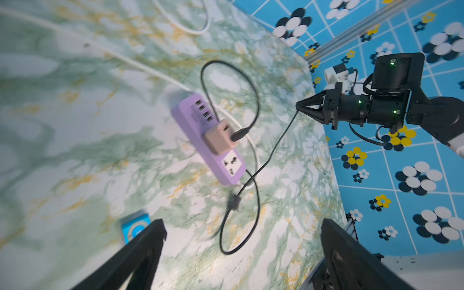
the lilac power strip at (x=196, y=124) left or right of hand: Left.
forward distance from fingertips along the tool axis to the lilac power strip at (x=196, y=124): 18.5 cm.
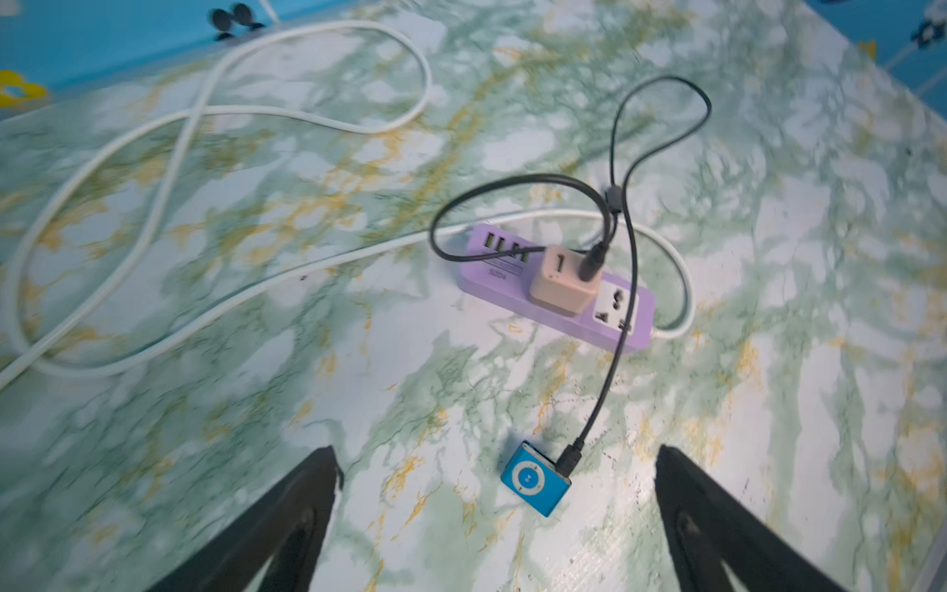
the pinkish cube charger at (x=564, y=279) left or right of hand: Right.
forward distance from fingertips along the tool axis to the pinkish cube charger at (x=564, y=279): 13.5 cm.
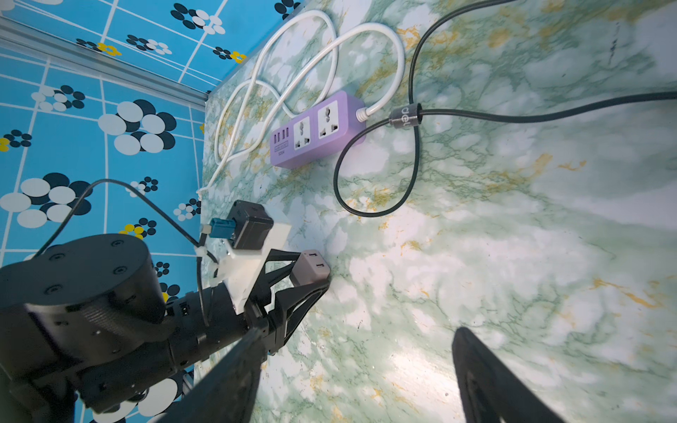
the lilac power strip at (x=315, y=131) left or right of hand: Left.
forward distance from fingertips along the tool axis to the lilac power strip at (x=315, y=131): 23.4 cm.
